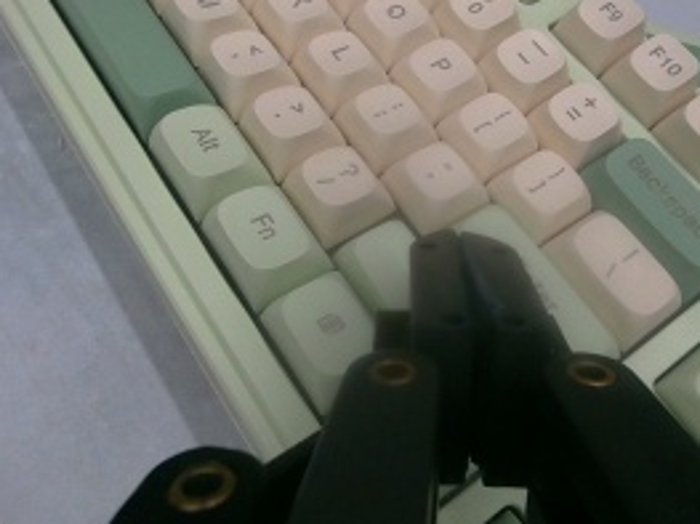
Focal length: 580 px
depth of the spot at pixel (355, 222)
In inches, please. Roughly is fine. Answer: 5
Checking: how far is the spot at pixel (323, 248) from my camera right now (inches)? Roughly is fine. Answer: 5
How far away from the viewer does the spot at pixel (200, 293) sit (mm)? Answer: 114
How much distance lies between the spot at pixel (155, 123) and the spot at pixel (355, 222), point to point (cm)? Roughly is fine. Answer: 5
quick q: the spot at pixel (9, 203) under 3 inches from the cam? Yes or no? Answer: no
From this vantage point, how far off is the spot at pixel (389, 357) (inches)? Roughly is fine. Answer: 3
